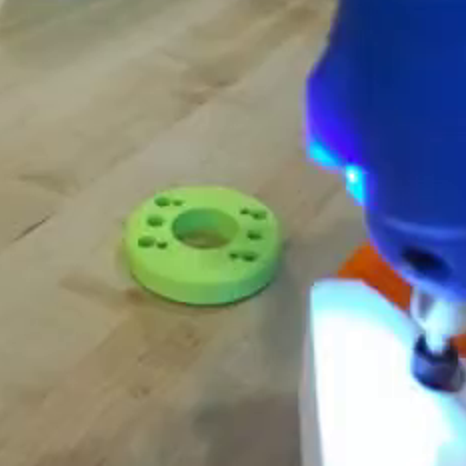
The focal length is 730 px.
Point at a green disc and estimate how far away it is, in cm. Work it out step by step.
Location: (205, 233)
Opposite edges: (125, 246), (281, 246)
Size in pixels = 281 - 125 = 156 px
Actual size ≈ 8.8 cm
Distance from the camera = focal length × actual size / size in pixels = 730 × 8.8 / 156 = 41.2 cm
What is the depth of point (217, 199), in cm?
44.7
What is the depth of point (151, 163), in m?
0.514
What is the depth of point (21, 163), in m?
0.503
